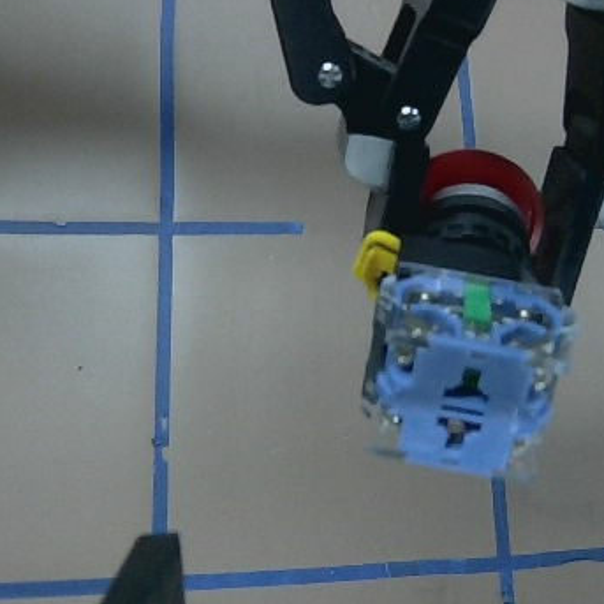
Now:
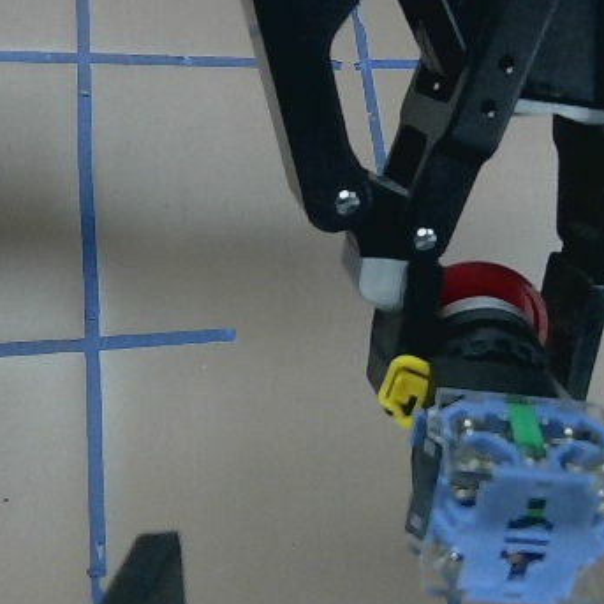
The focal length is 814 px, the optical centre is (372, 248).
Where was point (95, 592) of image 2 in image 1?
[158, 460]
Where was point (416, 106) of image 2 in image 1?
moved
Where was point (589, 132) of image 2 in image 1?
moved
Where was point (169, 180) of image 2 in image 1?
[247, 72]
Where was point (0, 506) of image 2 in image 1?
[75, 372]
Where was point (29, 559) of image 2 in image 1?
[99, 423]
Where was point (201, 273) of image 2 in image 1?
[273, 167]
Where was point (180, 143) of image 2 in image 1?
[260, 36]
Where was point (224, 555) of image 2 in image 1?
[280, 437]
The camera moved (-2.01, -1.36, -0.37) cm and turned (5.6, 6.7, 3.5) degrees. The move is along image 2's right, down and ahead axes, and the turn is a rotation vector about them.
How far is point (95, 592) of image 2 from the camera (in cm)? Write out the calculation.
Match in image 1: (158, 460)
Lens distortion: small
Without the rotation = (158, 460) rotated by (-5.6, -6.7, -3.5) degrees = (61, 574)
Disparity in x = 61 - 95 = -34 px
Pixels from centre = 61 - 372 = -311 px
Depth = (focal length × move right - pixels from centre × move ahead) / disparity = (814 × (-2.01) - (-311) × (-0.37)) / (-34) = (-1636.14 - 115.07) / (-34) = -1751.21 / (-34) = 51.5 cm
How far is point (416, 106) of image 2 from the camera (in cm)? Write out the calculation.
Match in image 1: it moved, so can't triangulate
Depth ≈ 18.2 cm
